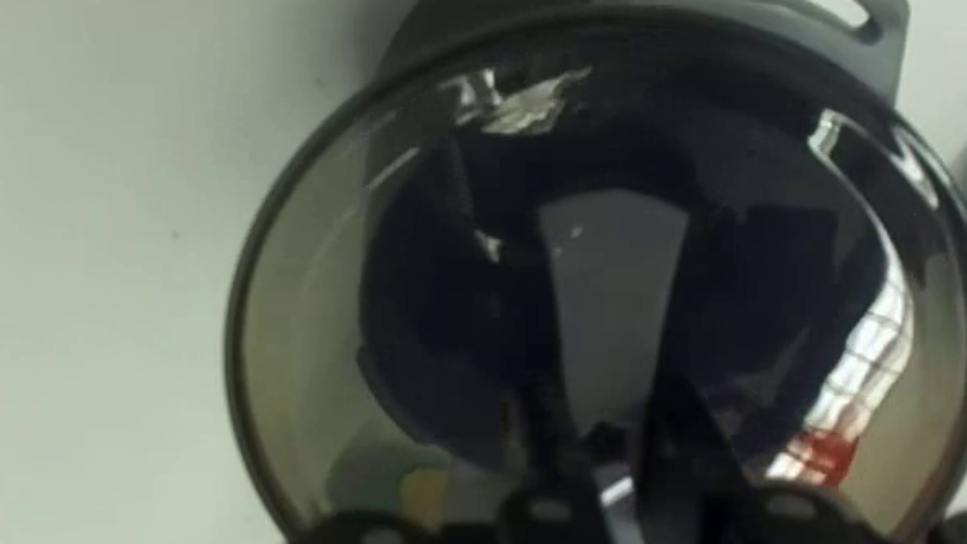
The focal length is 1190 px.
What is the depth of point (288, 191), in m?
0.17
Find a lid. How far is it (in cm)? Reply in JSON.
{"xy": [634, 147], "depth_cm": 16.0}
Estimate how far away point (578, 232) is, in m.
0.16
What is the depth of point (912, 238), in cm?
16.2
